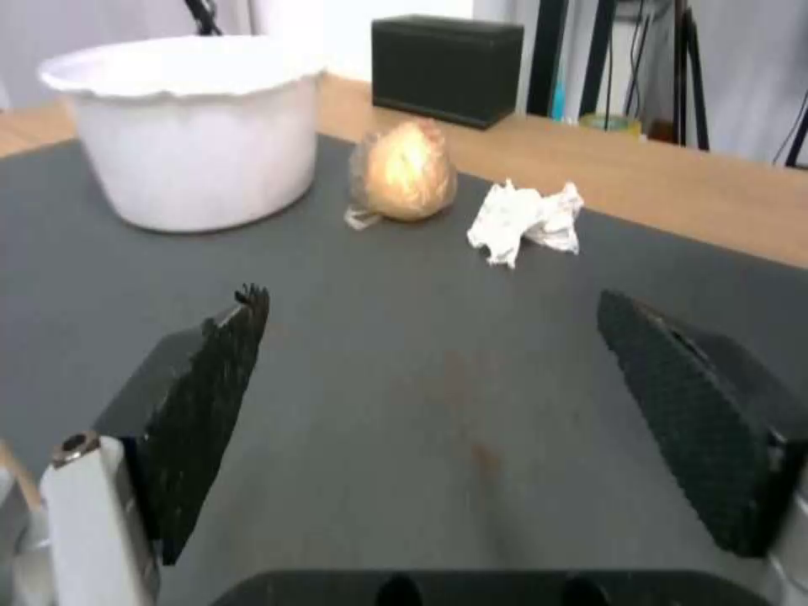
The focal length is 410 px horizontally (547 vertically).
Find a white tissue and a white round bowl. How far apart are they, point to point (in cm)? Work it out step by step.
White tissue: pixel (512, 213), depth ≈ 32.6 cm
White round bowl: pixel (198, 127), depth ≈ 29.6 cm
Difference in the image plane ≈ 24.0 cm
Depth difference = 32.6 - 29.6 = 3.0 cm
Distance = sqrt(difference in the image plane^2 + depth difference^2) = sqrt(24.0^2 + 3.0^2) = 24.2 cm
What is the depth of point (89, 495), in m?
0.06
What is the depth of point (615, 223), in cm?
37.5
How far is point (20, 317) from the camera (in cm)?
27.1
